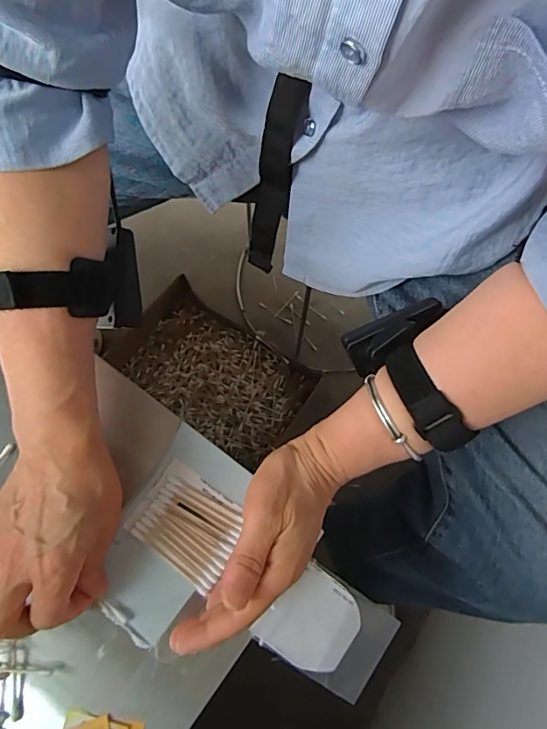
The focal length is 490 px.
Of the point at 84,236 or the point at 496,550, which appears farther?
the point at 496,550

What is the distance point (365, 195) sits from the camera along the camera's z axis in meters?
0.37

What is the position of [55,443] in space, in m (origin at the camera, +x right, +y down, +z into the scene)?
(-0.133, 0.048, 0.300)

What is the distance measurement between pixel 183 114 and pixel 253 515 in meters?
0.31

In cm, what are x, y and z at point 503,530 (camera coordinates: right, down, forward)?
(17.7, 12.7, 37.6)

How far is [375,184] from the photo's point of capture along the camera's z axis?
0.35 m

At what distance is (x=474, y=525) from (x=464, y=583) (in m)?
0.06

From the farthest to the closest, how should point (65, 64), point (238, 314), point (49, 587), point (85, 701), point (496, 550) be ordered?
point (238, 314), point (496, 550), point (85, 701), point (49, 587), point (65, 64)

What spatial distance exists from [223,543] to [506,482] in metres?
0.22

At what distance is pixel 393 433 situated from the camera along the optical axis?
0.986ft

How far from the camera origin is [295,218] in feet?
1.34

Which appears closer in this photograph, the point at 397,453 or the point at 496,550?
the point at 397,453

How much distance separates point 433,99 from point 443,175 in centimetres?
11.5

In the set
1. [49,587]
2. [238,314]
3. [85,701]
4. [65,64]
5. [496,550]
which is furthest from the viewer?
[238,314]

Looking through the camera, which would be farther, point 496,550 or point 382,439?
point 496,550

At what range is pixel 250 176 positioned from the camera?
1.327ft

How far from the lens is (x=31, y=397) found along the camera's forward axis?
293 mm

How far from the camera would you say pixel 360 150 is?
1.084ft

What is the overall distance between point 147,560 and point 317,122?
328mm

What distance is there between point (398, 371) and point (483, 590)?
0.730 feet

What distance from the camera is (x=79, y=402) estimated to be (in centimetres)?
30.1

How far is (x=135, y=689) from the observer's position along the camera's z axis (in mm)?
336

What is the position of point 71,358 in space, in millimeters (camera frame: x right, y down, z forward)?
(-122, -3, 295)
